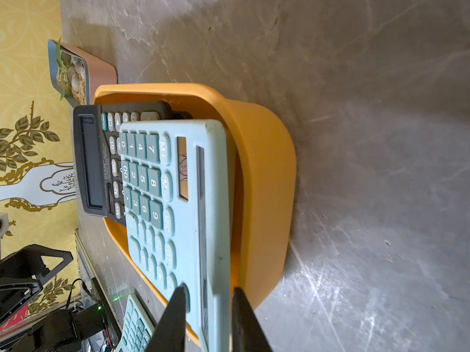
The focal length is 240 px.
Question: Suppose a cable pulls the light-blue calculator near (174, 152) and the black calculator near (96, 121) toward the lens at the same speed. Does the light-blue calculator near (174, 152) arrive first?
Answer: yes

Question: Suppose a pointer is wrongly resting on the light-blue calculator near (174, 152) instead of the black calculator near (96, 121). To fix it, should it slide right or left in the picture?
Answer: left

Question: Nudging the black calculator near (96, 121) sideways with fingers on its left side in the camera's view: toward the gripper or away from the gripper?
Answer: toward the gripper

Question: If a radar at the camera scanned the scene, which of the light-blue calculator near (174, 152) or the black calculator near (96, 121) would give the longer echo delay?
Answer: the black calculator

